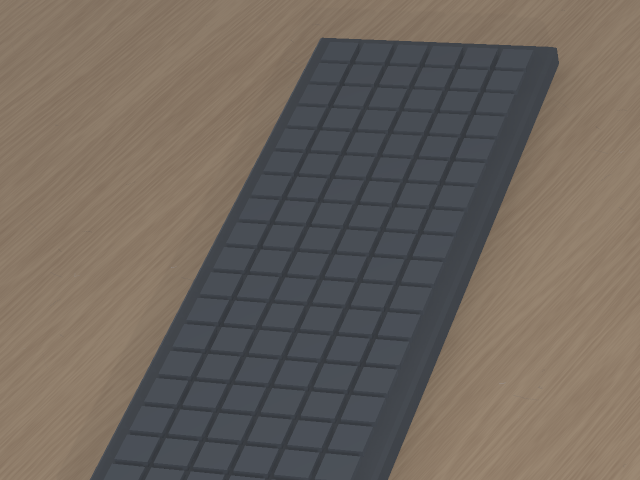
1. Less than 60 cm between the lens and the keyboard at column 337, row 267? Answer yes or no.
no
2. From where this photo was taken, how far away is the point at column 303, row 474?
120 cm
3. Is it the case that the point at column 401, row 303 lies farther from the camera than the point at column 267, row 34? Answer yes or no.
no
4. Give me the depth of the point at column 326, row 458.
121 cm
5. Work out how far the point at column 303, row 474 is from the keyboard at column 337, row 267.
14 cm
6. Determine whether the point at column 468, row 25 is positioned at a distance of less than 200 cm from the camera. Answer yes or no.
yes
